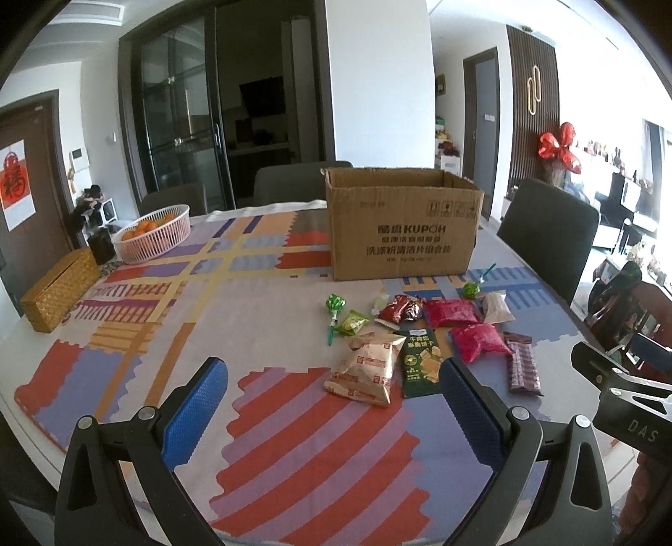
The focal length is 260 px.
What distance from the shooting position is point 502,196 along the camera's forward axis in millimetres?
2146

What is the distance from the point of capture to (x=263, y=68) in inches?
85.59

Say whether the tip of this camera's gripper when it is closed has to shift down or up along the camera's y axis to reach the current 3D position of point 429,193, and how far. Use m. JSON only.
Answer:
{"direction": "up", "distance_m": 0.158}

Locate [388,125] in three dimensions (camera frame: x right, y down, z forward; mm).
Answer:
(312, -905, 1233)

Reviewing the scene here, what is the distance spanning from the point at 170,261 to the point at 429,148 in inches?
56.56

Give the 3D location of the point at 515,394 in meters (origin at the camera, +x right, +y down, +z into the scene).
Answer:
(0.197, 0.117, 0.209)

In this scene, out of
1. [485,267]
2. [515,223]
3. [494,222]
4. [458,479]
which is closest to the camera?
[458,479]

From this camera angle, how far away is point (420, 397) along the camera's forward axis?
23.0 centimetres

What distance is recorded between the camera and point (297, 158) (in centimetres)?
160.2

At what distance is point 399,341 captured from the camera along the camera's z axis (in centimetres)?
25.3

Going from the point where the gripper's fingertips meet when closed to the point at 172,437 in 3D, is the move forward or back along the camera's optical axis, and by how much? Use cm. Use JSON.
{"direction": "back", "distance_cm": 7.3}

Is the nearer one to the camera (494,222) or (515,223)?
(515,223)

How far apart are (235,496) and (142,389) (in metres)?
0.182

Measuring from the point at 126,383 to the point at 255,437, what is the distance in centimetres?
20.3

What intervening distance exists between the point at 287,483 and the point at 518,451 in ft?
0.631

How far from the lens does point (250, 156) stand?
120.40 inches

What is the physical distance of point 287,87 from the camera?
130.9cm

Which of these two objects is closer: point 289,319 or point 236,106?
point 289,319

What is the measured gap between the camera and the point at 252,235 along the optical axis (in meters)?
0.589

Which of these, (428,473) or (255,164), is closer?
(428,473)

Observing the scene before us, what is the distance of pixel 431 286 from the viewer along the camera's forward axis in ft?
1.245

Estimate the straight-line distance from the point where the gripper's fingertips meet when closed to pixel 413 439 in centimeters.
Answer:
14.1

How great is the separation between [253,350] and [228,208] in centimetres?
163.2

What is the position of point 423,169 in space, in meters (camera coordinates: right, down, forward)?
(0.168, -0.217, 0.424)

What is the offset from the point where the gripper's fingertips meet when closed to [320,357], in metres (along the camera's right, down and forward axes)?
(-0.014, 0.046, 0.153)

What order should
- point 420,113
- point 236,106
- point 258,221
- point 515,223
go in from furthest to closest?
point 236,106
point 420,113
point 515,223
point 258,221

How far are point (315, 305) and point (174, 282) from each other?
11.57 inches
